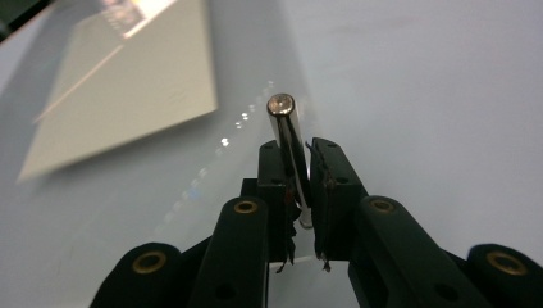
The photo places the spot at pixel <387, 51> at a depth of 0.184m.
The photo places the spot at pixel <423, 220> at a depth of 0.130m.
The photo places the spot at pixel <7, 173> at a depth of 0.215m.
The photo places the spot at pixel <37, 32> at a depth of 0.318m.
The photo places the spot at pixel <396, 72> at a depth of 0.174m.
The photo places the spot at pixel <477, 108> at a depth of 0.150m.
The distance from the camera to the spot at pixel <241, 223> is 0.065m.
